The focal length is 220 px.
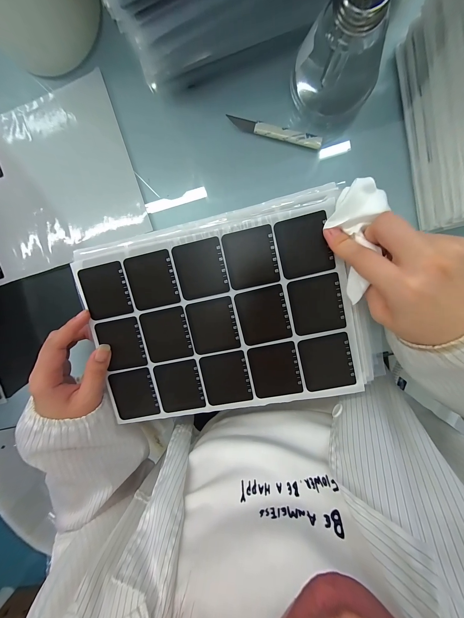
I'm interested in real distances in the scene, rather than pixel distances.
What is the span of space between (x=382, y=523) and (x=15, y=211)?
48.7 centimetres

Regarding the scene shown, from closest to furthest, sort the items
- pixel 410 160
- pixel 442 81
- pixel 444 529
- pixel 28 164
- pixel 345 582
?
1. pixel 345 582
2. pixel 444 529
3. pixel 442 81
4. pixel 410 160
5. pixel 28 164

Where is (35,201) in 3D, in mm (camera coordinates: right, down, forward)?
(-253, -139, 278)

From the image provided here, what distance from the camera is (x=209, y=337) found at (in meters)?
0.228

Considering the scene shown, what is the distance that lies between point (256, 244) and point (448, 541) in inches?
10.46

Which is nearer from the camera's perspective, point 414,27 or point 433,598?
point 433,598

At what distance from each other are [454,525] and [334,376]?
0.121 metres

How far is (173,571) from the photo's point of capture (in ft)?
0.560

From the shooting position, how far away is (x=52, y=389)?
0.702 feet

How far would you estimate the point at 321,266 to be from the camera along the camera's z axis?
0.209 m

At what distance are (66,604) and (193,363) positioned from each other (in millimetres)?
217

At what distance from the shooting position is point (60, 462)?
23.2cm

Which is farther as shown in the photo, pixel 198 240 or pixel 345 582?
pixel 198 240

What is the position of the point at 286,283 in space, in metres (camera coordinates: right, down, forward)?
(0.054, -0.025, 0.214)

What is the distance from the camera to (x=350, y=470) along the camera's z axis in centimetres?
20.2

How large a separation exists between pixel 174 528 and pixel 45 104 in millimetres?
480

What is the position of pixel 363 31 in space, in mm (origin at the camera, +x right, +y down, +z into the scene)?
(103, -217, 169)

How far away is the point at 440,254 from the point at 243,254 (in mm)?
148

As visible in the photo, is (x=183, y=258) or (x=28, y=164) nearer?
(x=183, y=258)

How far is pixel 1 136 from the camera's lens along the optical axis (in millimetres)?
264

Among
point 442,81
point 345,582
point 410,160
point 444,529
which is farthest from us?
point 410,160

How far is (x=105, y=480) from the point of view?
258 mm

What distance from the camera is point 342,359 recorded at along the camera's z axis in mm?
219
